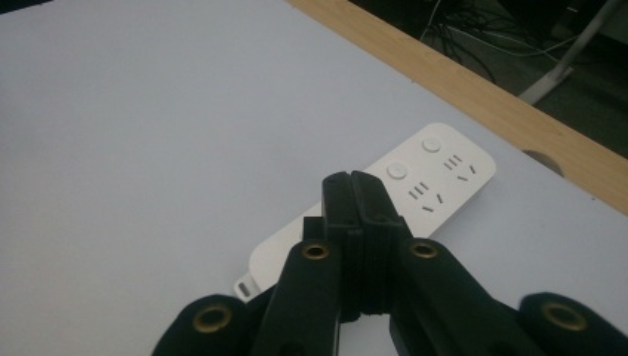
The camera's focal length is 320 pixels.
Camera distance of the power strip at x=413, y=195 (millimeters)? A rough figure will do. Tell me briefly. Approximately 236 millimeters.
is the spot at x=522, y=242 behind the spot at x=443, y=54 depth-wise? Nope
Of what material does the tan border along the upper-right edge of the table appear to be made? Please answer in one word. Wood
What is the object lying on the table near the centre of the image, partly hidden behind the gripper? It is a white power strip.
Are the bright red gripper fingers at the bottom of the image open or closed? The gripper fingers are black rather than bright red, and they appear to be closed.
